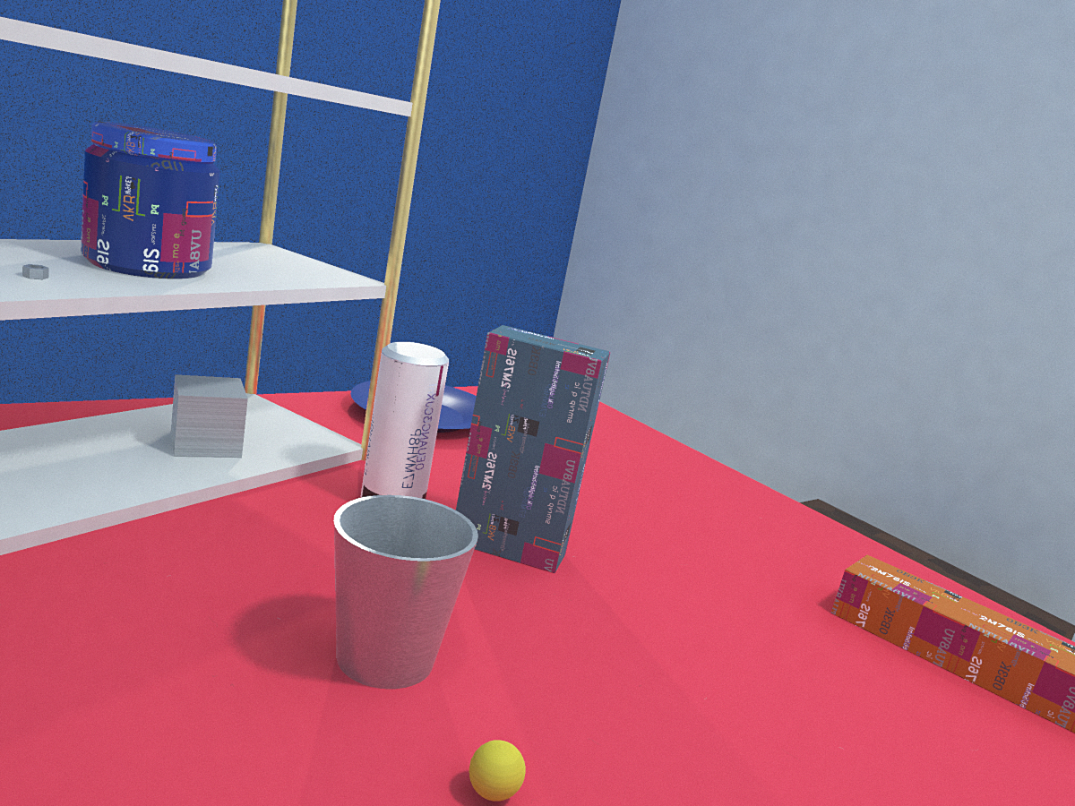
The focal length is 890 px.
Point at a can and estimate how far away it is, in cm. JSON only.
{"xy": [405, 420], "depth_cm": 68.6}
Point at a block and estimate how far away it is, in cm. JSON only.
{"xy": [208, 416], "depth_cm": 71.7}
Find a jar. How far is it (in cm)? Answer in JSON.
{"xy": [149, 201], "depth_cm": 60.8}
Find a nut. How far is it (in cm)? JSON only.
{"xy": [35, 271], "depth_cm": 56.6}
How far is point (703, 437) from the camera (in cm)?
359.1
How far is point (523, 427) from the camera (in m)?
0.652
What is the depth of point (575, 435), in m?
0.643
